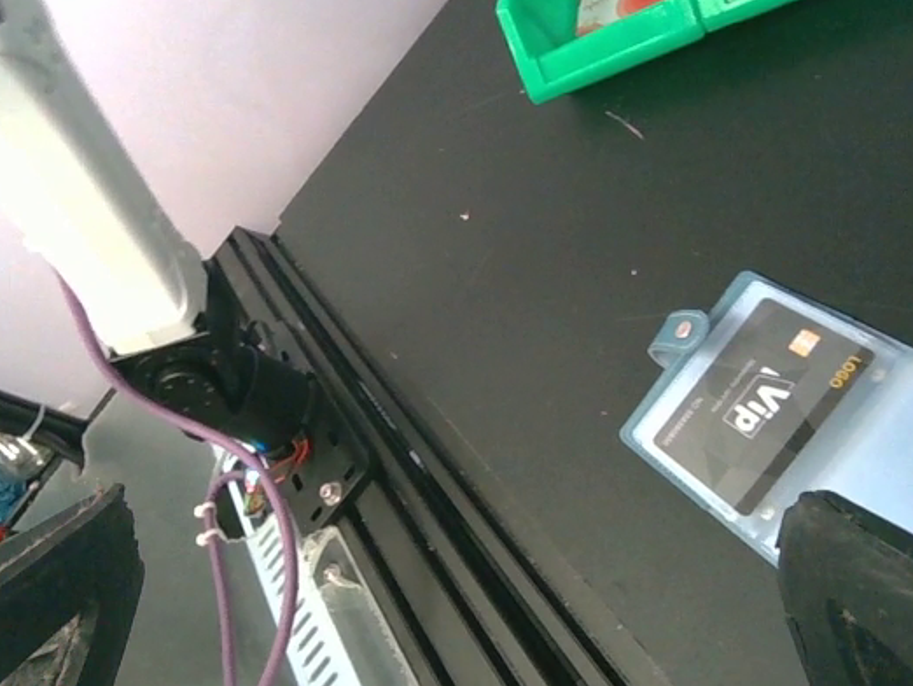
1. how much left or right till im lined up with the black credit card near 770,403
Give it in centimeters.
right 13.5 cm
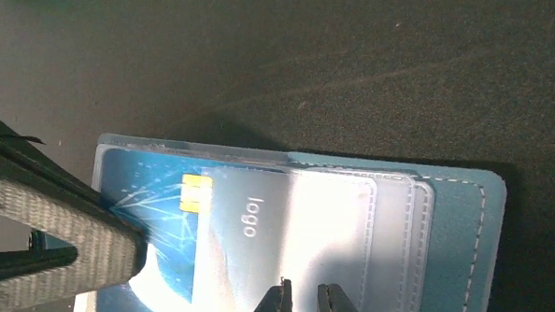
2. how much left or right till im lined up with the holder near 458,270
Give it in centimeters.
right 3.5 cm
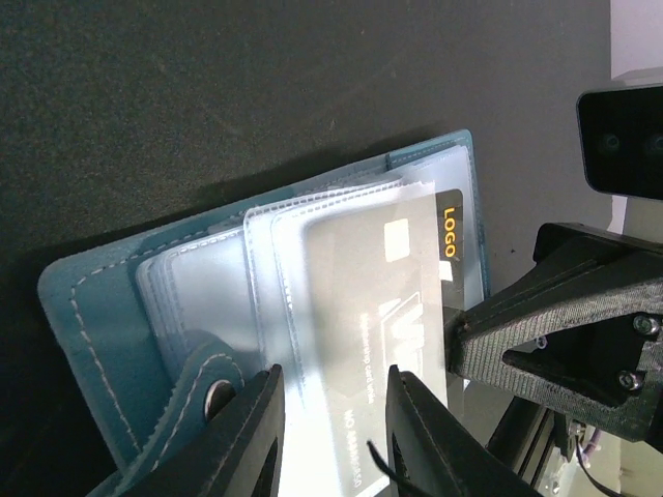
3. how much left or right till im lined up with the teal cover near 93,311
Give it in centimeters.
left 4.2 cm
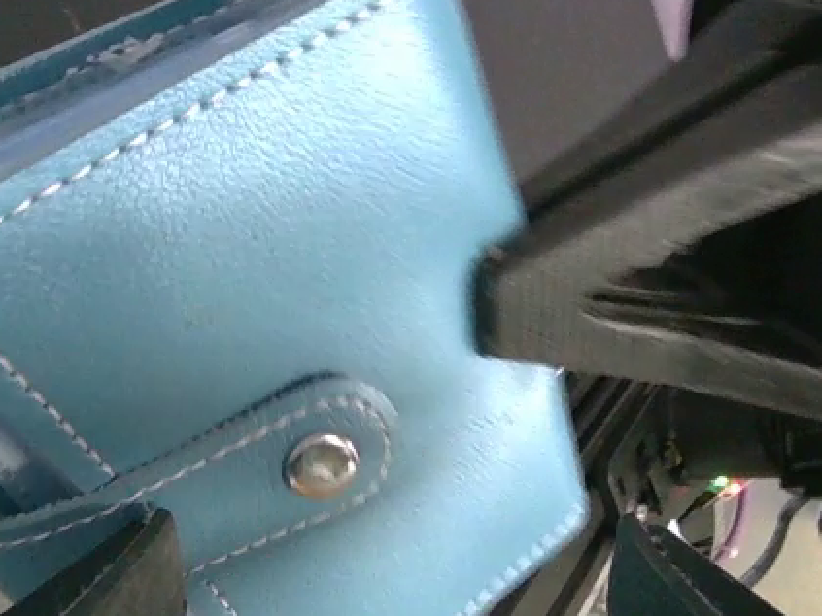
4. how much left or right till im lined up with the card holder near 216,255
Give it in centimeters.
left 2.0 cm
